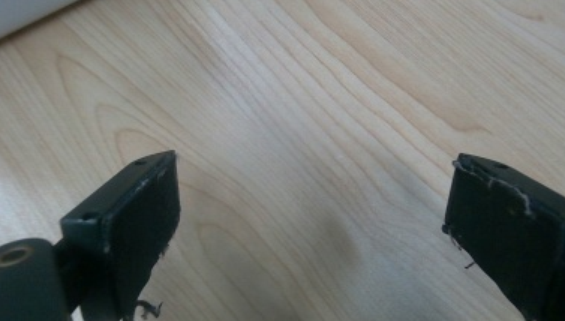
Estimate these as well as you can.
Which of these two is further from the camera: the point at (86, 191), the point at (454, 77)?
Farther: the point at (454, 77)
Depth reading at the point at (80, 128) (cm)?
13.0 centimeters, roughly.
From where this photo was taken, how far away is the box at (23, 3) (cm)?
13.1 centimeters, roughly.
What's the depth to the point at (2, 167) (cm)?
It's roughly 12.0 centimeters from the lens.
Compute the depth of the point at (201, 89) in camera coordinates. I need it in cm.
The point at (201, 89) sits about 14.4 centimeters away.
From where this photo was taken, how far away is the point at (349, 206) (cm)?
Estimated at 13.6 centimeters.
